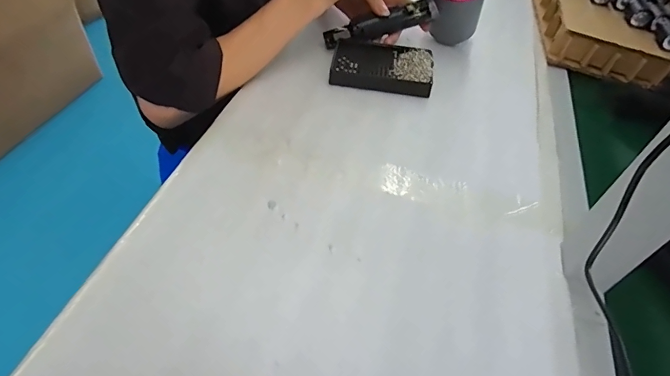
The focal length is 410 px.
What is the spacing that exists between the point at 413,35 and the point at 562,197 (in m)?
0.357

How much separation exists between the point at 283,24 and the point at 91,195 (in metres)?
1.323

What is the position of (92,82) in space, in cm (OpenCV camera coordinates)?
(-95.6, -41.6, 161.2)

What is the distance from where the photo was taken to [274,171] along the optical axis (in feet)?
1.450

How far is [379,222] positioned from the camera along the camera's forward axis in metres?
0.406

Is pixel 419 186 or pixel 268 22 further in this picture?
pixel 268 22

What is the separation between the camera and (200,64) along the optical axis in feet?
1.662

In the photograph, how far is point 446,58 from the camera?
62.8 centimetres

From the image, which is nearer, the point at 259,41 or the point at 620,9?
the point at 259,41

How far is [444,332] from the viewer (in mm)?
334

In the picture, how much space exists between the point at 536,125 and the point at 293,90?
1.027 feet

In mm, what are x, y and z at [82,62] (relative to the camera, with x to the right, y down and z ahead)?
(-946, -471, 1533)

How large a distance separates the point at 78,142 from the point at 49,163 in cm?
11.8

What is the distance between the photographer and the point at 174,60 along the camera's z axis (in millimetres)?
485

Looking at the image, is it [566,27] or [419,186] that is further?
[566,27]

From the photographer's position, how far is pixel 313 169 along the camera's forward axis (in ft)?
1.479

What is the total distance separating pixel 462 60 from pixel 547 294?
392 millimetres

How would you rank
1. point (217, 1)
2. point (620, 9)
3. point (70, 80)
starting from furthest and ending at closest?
1. point (70, 80)
2. point (620, 9)
3. point (217, 1)

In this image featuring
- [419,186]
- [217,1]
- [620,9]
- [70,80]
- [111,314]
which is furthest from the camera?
[70,80]

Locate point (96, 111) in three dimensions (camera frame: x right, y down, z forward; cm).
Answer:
(-90.1, -28.8, 154.6)

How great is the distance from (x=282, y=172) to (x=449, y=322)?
0.734ft

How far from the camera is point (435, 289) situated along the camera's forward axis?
0.360 m

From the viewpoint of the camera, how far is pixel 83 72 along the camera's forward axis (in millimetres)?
1564
